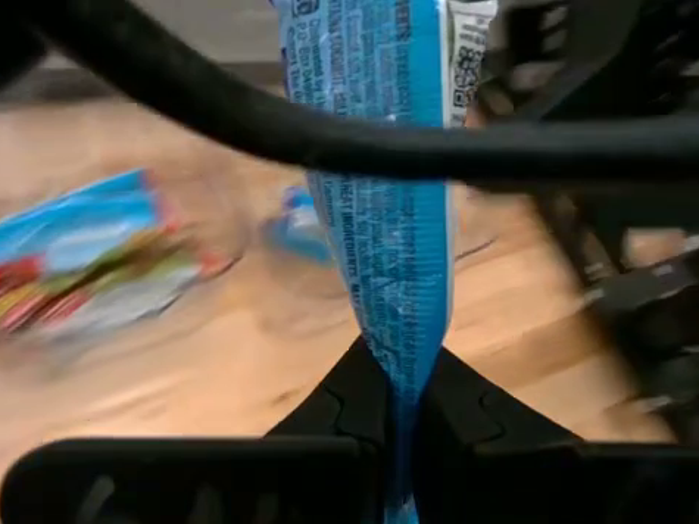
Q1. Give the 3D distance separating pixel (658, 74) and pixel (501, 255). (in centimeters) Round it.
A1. 34 cm

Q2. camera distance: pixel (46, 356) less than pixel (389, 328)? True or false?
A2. false

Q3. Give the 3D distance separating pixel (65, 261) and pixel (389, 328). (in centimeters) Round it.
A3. 29 cm

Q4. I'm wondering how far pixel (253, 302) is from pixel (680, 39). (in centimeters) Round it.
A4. 31 cm

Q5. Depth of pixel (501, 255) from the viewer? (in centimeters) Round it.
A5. 47 cm

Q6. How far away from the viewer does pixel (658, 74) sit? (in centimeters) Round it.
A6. 14 cm

